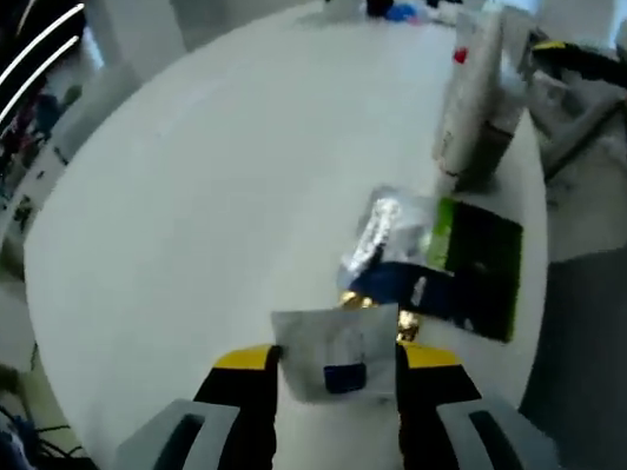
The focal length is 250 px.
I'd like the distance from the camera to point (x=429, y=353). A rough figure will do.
about 8 centimeters
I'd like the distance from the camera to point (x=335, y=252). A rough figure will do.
about 21 centimeters
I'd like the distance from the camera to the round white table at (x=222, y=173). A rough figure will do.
about 28 centimeters
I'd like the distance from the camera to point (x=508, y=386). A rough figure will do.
about 12 centimeters
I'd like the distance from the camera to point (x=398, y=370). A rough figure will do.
about 9 centimeters
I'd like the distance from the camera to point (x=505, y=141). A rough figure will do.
about 15 centimeters
